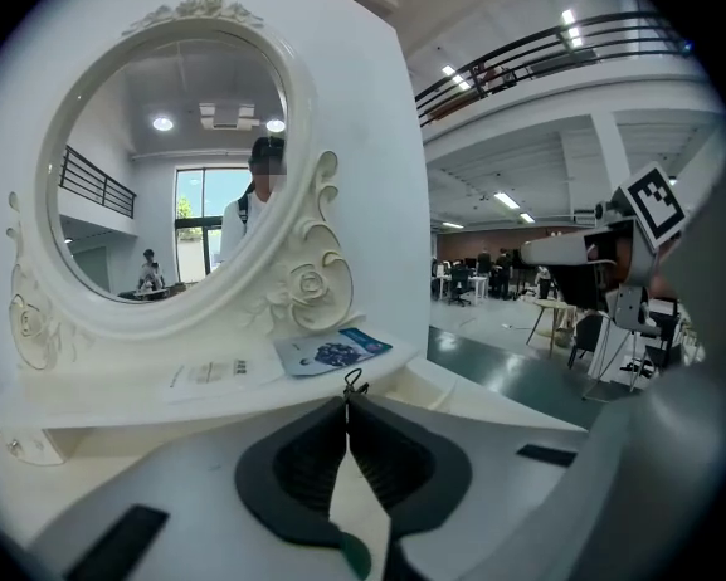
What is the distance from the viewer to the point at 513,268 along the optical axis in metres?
4.483

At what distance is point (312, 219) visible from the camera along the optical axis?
0.926 ft

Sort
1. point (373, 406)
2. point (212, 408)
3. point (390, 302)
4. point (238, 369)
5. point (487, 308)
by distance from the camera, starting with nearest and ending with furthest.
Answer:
point (373, 406) < point (212, 408) < point (238, 369) < point (390, 302) < point (487, 308)

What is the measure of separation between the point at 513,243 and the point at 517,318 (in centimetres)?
209.4

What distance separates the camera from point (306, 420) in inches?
2.85

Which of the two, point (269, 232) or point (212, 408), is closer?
point (212, 408)

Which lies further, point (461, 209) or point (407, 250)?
point (461, 209)

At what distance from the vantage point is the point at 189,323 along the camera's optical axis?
193mm

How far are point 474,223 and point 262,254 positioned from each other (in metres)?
5.777

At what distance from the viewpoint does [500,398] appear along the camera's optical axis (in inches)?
10.30

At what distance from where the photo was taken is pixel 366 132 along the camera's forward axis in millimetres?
387

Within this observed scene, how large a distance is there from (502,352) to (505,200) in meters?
3.538

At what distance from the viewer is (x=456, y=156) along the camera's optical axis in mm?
2223

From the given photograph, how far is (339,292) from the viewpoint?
0.328 m

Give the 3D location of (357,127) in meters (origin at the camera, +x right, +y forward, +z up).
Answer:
(-0.004, 0.371, 0.385)

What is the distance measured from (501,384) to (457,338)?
1.133 m

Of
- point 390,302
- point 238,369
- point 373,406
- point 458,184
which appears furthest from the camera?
point 458,184

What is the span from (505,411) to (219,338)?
1.466 ft

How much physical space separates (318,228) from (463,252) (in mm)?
5587

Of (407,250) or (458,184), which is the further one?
(458,184)

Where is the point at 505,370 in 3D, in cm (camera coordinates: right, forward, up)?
(159.8, 177.7, -86.8)

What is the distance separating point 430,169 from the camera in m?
2.705

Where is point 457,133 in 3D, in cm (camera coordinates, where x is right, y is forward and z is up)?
(124.3, 194.1, 200.3)
